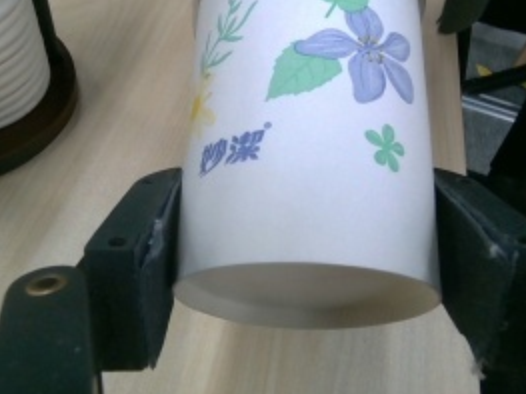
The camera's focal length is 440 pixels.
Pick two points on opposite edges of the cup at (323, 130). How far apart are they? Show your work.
Physical size ≈ 4.4 cm
Endpoints: (193, 130), (429, 130)
Size in pixels = 429 - 193 = 236 px
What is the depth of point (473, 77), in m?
1.40
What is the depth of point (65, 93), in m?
0.21
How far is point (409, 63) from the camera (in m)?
0.08
